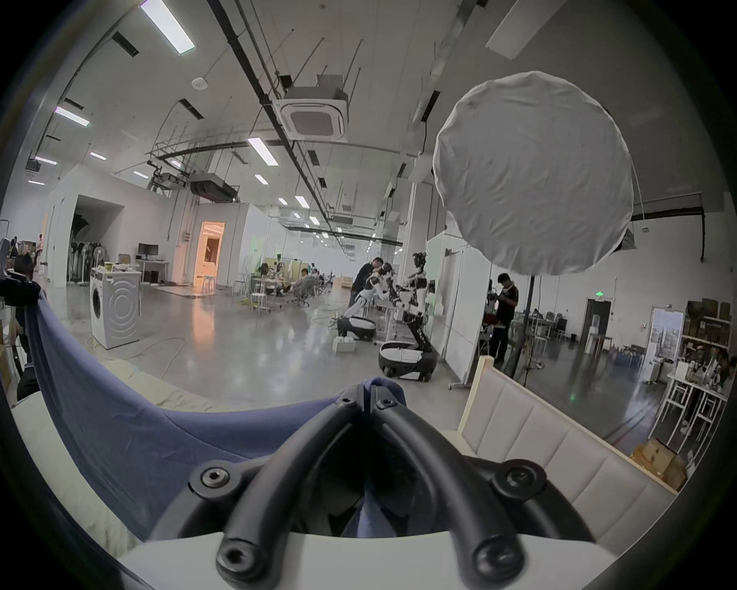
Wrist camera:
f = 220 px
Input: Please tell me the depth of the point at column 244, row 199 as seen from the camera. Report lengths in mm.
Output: Approximately 6264 mm
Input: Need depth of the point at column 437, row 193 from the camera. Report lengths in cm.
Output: Approximately 567.3 cm
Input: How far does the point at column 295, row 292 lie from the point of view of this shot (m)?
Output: Approximately 6.123 m
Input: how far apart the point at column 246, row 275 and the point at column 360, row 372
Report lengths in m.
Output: Approximately 5.699 m
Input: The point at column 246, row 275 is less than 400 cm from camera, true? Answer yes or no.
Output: No
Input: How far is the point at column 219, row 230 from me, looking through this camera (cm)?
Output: Approximately 597.0 cm
